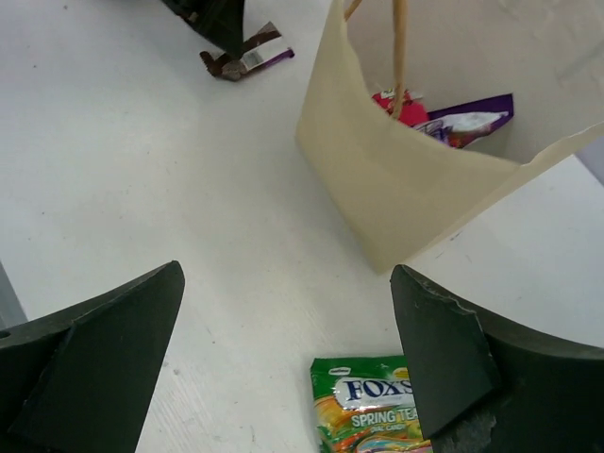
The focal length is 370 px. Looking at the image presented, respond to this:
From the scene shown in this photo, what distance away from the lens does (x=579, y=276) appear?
0.46 m

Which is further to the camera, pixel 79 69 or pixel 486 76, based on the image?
pixel 79 69

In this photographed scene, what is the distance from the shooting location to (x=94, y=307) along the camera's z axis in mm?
96

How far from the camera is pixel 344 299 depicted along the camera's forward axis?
0.43 metres

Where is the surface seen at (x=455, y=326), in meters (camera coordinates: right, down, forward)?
(0.038, 0.023, 0.090)

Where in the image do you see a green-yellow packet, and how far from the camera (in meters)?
(373, 415), 0.357 meters

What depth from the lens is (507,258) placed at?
0.46 metres

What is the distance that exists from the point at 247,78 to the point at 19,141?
30.0 cm

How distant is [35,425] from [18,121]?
532 mm

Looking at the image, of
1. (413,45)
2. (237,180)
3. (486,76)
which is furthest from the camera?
(237,180)

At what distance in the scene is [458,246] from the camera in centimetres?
46.1

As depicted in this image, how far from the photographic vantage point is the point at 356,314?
425mm

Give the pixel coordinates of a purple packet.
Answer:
[472,121]

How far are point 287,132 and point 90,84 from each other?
0.27m

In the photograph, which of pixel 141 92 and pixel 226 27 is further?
pixel 141 92

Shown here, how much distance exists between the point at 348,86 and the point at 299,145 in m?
0.22

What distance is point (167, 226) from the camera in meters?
0.44

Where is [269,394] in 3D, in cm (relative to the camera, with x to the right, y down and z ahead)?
(-3.5, 17.4, 39.3)

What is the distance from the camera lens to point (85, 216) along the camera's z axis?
43.5cm

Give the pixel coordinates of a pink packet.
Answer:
(401, 106)
